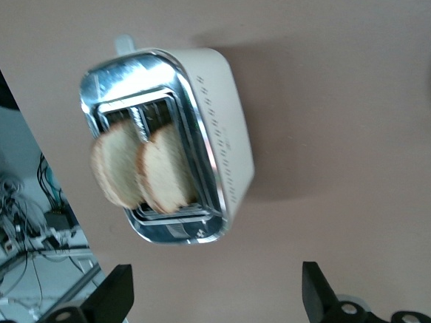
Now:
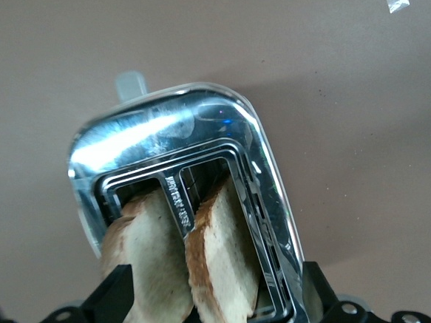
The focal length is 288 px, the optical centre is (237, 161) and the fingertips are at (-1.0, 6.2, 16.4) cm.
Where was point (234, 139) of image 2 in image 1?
[171, 88]
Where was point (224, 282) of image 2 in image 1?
[161, 178]
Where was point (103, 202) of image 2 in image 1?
[99, 120]
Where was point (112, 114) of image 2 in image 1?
[101, 66]
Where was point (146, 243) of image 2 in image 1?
[120, 149]
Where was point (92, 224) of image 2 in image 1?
[93, 133]
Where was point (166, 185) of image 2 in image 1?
[133, 114]
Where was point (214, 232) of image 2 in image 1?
[158, 146]
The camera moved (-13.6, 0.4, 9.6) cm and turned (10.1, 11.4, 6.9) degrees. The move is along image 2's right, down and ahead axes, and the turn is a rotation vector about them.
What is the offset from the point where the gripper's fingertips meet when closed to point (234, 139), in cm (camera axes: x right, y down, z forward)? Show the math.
In image 1: (171, 88)
Lens distortion: small
Without the rotation = (171, 88) rotated by (-10.1, -11.4, -6.9) degrees = (104, 149)
Parallax in x = 104 - 234 = -130 px
Pixels from centre = 104 - 237 = -133 px
Depth = (focal length * move right - pixels from centre * move ahead) / parallax = (288 * (-13.6) - (-133) * 9.6) / (-130) = (-3916.8 - (-1276.8)) / (-130) = -2640 / (-130) = 20.3 cm
Right of the camera = (x - centre x) * depth / focal length = (234 - 237) * 20.3 / 288 = -0.2 cm
Down from the camera = (y - centre y) * depth / focal length = (139 - 161) * 20.3 / 288 = -1.6 cm
From the fingertips = (right, down, depth) - fingertips = (-0.2, -1.6, 20.3) - (-1.0, 6.2, 16.4) = (0.8, -7.8, 3.9) cm
Between the fingers? no
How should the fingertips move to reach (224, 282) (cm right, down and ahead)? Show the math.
In image 1: (161, 178)
Lens distortion: small
Without the rotation = (161, 178) rotated by (-10.1, -11.4, -6.9) degrees = (98, 247)
Parallax in x = 98 - 224 = -126 px
Pixels from centre = 98 - 237 = -139 px
Depth = (focal length * move right - pixels from centre * move ahead) / parallax = (288 * (-13.6) - (-139) * 9.6) / (-126) = (-3916.8 - (-1334.4)) / (-126) = -2582.4 / (-126) = 20.5 cm
Right of the camera = (x - centre x) * depth / focal length = (224 - 237) * 20.5 / 288 = -0.9 cm
Down from the camera = (y - centre y) * depth / focal length = (282 - 161) * 20.5 / 288 = 8.6 cm
From the fingertips = (right, down, depth) - fingertips = (-0.9, 8.6, 20.5) - (-1.0, 6.2, 16.4) = (0.1, 2.4, 4.1) cm
Between the fingers? no
